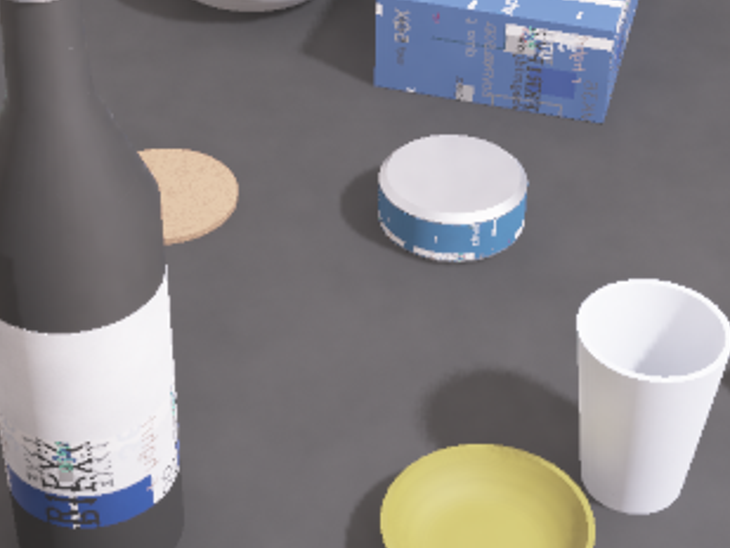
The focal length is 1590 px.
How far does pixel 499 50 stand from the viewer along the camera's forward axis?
994 millimetres

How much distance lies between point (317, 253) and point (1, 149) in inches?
12.93

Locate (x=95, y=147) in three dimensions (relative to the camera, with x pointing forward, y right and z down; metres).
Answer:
(0.593, -0.101, -0.047)

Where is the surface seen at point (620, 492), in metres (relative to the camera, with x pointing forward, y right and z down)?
(0.745, 0.119, 0.101)

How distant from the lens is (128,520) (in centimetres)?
69.5

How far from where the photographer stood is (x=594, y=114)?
3.292 feet

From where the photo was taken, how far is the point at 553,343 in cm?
84.5

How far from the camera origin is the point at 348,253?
90.1 centimetres

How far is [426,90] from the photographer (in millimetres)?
1028

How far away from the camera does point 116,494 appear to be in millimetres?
682

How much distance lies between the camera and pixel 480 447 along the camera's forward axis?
0.76 m

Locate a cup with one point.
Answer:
(636,409)
